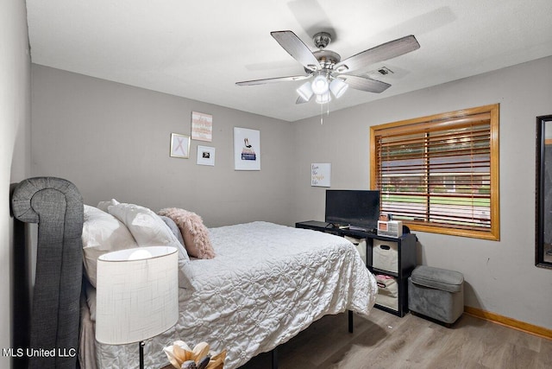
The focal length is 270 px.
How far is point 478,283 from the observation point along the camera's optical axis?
2828mm

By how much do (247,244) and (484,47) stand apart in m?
2.58

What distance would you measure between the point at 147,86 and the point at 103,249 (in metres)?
2.42

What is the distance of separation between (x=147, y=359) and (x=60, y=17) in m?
2.21

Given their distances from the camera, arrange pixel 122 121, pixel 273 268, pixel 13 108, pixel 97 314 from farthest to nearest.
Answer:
pixel 122 121, pixel 273 268, pixel 13 108, pixel 97 314

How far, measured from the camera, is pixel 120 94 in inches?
118

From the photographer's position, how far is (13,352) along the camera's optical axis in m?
1.04

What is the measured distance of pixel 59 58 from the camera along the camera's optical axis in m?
2.43

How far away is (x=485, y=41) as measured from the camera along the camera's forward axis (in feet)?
7.02

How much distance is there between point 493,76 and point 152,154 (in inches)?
148

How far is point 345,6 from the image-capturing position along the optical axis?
1729mm

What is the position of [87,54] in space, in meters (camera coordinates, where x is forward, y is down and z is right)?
(2.36, -1.13, -1.64)

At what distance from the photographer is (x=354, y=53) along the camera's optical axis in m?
2.33

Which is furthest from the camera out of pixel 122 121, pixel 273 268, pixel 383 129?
pixel 383 129

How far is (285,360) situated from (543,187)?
2.72 meters

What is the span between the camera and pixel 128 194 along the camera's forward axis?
306cm

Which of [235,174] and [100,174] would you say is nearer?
[100,174]

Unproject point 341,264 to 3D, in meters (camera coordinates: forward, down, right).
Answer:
(2.40, 0.70, 0.58)

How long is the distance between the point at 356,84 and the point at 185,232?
71.3 inches

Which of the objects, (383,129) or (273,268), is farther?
(383,129)

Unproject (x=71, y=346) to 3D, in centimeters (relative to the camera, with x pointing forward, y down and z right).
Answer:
(110, 65, -83)

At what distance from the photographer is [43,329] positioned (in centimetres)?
104
